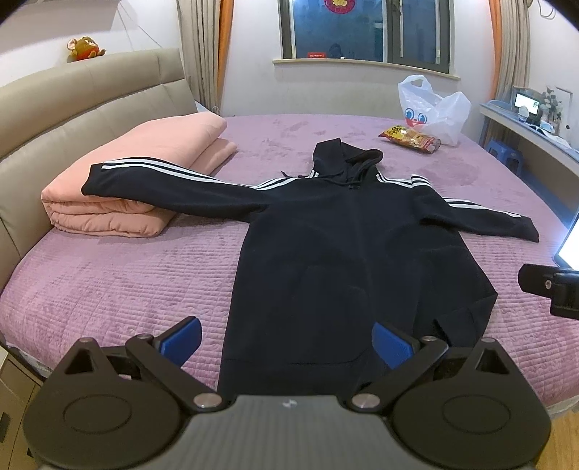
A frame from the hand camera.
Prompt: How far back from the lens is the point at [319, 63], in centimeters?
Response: Roughly 181.1 cm.

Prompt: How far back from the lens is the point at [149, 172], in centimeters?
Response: Roughly 59.6 cm.

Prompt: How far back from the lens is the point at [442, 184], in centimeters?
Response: Roughly 77.4 cm.

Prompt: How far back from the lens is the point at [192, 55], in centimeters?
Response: Roughly 167.3 cm.

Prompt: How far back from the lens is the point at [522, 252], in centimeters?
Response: Roughly 49.9 cm.

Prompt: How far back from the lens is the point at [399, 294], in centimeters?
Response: Roughly 42.2 cm.

